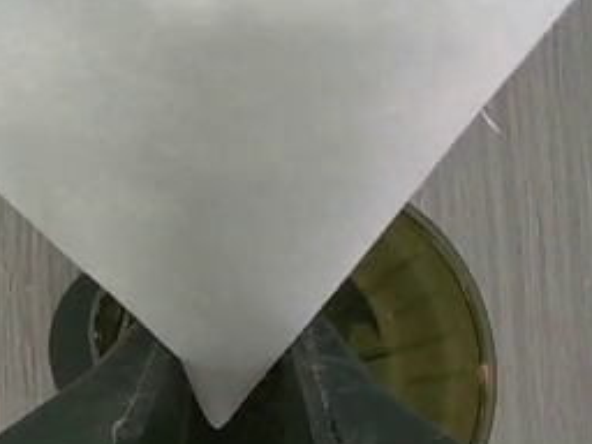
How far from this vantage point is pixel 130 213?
0.12 metres

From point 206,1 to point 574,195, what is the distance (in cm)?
45.4

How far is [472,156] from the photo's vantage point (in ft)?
1.65

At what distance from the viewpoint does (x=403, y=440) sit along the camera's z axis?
0.293 ft

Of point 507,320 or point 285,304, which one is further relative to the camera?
point 507,320

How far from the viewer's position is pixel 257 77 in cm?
10.8

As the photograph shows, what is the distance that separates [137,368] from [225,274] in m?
0.02

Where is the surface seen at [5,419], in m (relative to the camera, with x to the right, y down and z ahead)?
(-0.129, 0.088, 0.396)

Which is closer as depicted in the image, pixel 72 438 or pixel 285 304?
pixel 72 438

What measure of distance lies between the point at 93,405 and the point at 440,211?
16.00 inches

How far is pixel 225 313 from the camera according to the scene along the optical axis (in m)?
0.12

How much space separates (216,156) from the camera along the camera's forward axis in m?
0.11

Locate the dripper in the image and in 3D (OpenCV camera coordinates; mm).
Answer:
(433, 334), at (39, 32, 261)

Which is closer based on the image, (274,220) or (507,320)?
(274,220)

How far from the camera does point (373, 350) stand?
27.5 centimetres

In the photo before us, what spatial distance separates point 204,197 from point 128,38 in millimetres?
23

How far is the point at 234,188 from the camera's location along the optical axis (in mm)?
115

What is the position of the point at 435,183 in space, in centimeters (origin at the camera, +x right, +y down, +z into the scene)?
(7.5, -2.1, 49.2)
